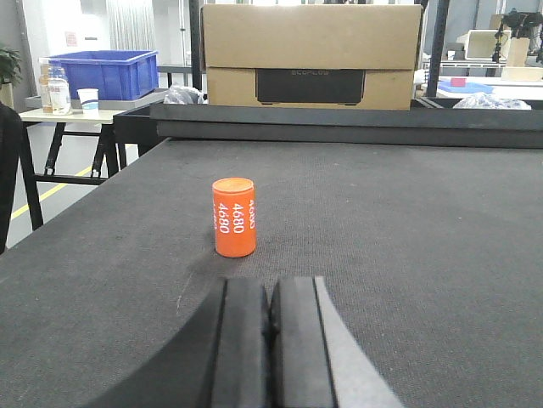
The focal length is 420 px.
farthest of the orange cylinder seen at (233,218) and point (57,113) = point (57,113)
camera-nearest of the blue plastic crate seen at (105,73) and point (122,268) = point (122,268)
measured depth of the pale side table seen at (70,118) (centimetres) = 144.3
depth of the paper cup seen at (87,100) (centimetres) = 150.3
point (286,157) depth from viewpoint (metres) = 0.849
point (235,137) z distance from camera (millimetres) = 985
